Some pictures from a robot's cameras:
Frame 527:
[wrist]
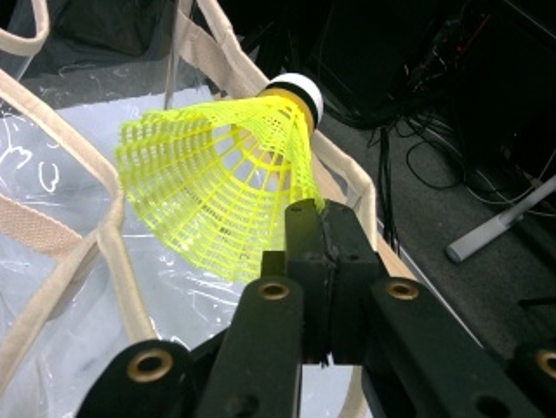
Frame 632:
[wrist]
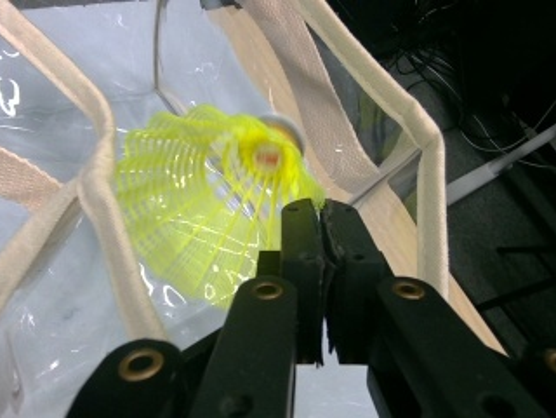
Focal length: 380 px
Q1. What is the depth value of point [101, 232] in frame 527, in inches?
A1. 5.4 in

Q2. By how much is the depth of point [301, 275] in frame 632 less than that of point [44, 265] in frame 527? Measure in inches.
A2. 8.7 in

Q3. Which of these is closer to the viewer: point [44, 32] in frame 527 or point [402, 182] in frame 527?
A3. Point [44, 32] in frame 527

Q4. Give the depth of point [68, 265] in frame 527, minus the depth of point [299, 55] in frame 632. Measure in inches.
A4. -1.8 in

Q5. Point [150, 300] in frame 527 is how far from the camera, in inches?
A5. 12.3 in

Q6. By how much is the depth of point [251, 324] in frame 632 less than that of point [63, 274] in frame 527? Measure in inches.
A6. 3.3 in

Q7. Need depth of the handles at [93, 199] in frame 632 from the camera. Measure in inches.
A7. 3.8 in

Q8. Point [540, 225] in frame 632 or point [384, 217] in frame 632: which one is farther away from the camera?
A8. Point [540, 225] in frame 632

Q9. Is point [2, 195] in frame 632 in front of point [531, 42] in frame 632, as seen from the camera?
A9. Yes

